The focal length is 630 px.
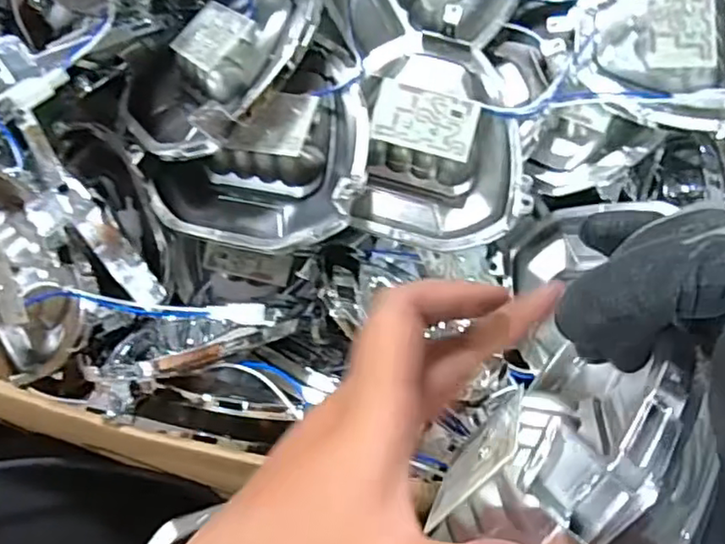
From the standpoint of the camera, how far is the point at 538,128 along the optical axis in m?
0.395

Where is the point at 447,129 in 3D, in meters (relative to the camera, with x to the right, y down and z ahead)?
(0.051, -0.084, 0.371)

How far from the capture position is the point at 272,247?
0.346 m

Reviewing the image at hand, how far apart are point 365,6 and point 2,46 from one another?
0.221 meters

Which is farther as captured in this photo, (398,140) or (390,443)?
(398,140)

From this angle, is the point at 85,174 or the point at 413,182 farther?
the point at 85,174

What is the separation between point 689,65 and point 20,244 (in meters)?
0.407

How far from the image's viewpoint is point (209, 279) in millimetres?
456

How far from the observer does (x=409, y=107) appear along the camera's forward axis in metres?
0.375

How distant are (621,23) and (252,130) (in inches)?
9.66

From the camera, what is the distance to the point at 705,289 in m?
0.138

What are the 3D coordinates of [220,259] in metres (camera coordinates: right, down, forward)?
(-0.098, -0.009, 0.438)

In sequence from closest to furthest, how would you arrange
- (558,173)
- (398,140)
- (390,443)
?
(390,443)
(398,140)
(558,173)

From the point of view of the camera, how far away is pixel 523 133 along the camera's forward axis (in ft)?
1.293

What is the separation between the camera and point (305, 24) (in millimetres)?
353

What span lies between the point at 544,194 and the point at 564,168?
0.87 inches

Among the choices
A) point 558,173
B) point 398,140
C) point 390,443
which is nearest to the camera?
point 390,443

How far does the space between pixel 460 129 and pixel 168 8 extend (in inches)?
8.43

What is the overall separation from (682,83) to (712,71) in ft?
0.057

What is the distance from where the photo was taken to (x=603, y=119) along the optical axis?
401 mm

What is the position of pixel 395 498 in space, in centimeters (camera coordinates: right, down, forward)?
(0.9, 6.2, 16.9)

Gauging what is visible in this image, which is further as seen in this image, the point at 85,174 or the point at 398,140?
the point at 85,174

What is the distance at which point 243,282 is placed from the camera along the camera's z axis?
46.8 centimetres
